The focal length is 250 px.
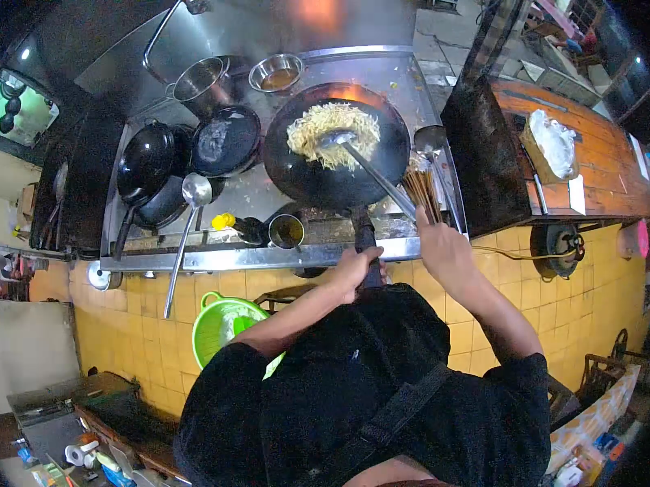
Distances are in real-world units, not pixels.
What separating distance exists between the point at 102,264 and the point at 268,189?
90.1 cm

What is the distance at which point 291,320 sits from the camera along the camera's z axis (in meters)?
0.38

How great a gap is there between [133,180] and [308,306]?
0.90 metres

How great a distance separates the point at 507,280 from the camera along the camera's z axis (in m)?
1.21

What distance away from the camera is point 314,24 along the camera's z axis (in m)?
0.81

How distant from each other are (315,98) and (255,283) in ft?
3.53

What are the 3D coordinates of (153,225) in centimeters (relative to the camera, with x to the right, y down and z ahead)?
(-64.6, -6.6, 78.3)

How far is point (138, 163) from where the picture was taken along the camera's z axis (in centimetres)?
76.0

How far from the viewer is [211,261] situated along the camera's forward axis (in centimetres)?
135.4

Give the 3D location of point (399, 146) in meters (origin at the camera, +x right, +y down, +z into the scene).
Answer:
(0.231, -0.292, 0.698)

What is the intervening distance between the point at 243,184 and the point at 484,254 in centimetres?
132.4

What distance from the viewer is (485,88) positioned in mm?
655

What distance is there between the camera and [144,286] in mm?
1455

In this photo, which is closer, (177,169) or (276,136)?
(276,136)

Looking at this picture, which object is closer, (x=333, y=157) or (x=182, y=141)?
(x=333, y=157)

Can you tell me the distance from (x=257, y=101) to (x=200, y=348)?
0.97 metres

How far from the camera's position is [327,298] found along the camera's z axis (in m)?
0.39

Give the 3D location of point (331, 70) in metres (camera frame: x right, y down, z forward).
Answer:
(0.041, -0.673, 0.803)

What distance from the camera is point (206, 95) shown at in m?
0.77

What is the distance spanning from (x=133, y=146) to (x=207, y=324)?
0.81 metres

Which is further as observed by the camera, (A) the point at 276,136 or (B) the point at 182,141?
(B) the point at 182,141
